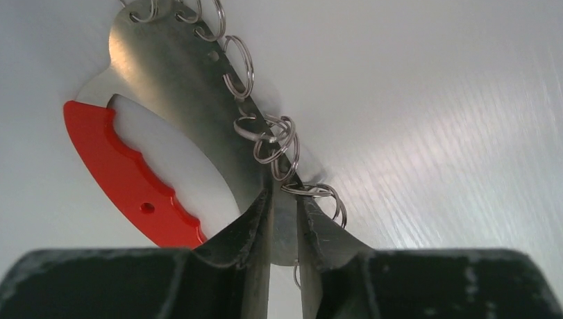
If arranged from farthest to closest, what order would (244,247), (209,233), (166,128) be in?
(209,233) → (166,128) → (244,247)

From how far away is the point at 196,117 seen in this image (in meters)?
0.129

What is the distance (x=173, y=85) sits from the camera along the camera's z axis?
0.402 ft

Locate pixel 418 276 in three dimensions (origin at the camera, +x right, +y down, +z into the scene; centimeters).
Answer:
(1.5, 1.3, 3.2)

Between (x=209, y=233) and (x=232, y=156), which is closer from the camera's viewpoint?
(x=232, y=156)

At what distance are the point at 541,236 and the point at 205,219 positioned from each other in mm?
190

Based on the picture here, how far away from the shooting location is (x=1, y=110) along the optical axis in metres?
0.130

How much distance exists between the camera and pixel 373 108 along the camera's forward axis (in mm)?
130

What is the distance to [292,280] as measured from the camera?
7.11 inches

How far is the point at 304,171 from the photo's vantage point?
0.475 feet

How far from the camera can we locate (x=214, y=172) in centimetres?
14.5

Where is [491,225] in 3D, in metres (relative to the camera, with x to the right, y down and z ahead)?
(0.116, 0.037, 0.162)

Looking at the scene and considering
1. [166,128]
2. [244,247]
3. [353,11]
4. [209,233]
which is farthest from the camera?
[209,233]

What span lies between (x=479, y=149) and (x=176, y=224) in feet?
0.508

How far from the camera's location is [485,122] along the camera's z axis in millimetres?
134

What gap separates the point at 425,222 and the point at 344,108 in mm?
81

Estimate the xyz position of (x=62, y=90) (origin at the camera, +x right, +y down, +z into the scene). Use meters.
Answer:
(-0.092, -0.029, 0.126)

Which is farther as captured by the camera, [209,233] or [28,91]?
[209,233]

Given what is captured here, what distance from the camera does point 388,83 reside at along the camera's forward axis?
12.5 cm

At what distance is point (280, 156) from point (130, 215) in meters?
0.084

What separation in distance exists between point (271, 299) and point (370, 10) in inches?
6.65

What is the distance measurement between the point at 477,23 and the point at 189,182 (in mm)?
142
